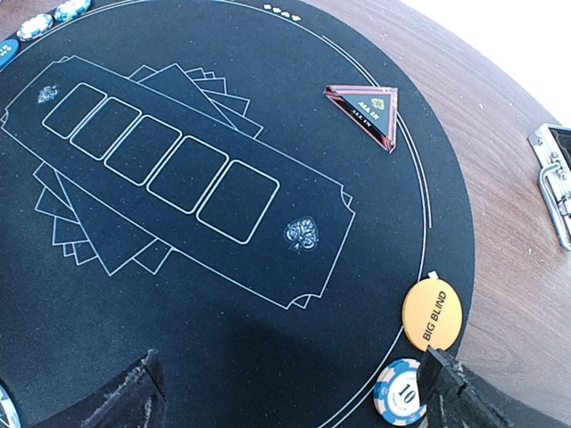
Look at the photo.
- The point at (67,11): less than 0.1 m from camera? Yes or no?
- No
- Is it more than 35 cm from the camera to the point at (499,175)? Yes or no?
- No
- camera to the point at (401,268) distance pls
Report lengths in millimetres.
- ~181 mm
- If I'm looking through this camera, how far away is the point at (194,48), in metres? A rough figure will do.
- ~0.21 m
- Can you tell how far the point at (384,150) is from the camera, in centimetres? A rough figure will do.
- ~22 cm
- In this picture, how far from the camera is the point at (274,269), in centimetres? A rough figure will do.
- ~16 cm
